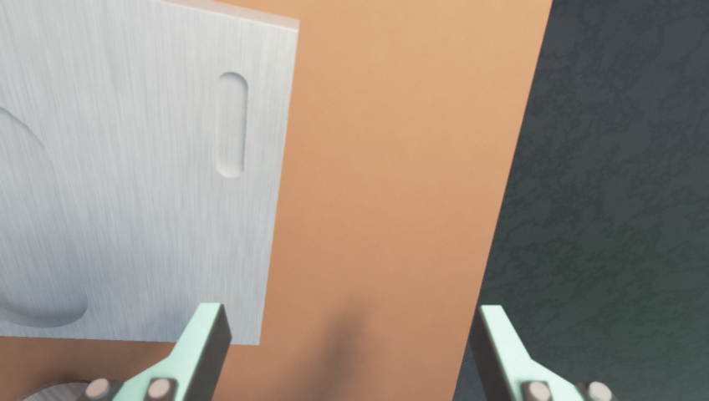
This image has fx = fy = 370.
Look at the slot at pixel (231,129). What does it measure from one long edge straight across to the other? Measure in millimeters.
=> 11
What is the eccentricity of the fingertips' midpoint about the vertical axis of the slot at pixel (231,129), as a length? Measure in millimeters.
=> 60
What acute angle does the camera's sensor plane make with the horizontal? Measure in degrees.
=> 35
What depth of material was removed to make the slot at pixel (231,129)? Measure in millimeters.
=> 4
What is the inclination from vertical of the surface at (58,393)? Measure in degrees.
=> 0
